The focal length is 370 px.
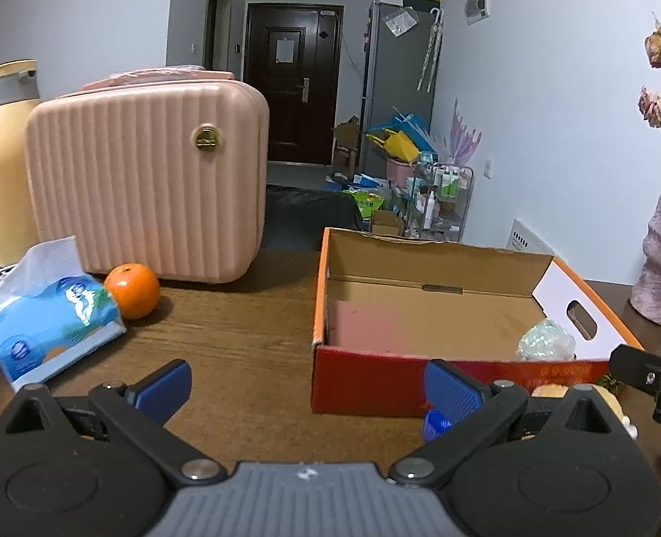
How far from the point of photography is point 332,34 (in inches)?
151.13

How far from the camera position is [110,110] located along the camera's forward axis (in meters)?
0.308

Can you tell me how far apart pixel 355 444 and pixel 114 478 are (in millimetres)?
232

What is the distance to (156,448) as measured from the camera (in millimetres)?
63

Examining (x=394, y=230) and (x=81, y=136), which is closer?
(x=81, y=136)

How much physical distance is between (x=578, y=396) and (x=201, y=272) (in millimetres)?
388

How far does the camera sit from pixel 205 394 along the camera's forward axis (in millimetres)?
278

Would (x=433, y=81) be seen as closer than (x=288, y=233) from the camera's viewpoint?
No

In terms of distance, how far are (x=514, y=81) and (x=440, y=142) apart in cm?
108.6

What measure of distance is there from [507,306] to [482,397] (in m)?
0.401

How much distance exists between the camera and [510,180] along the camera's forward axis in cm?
147.4

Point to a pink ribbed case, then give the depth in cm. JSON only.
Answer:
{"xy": [145, 180], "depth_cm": 34.8}

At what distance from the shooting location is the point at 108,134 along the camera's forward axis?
1.051 feet

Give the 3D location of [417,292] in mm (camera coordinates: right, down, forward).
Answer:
(112, 31, 462)

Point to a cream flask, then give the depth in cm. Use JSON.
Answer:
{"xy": [4, 161], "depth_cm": 33.1}

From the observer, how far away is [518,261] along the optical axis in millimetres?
453

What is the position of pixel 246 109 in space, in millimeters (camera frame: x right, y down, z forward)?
(-81, -157, 330)

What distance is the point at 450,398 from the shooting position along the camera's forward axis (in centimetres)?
11.8

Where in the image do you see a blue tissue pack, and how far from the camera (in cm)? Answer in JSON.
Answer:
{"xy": [51, 322], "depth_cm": 24.8}

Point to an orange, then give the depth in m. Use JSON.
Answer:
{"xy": [133, 289], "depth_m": 0.331}

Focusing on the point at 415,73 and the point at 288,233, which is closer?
the point at 288,233
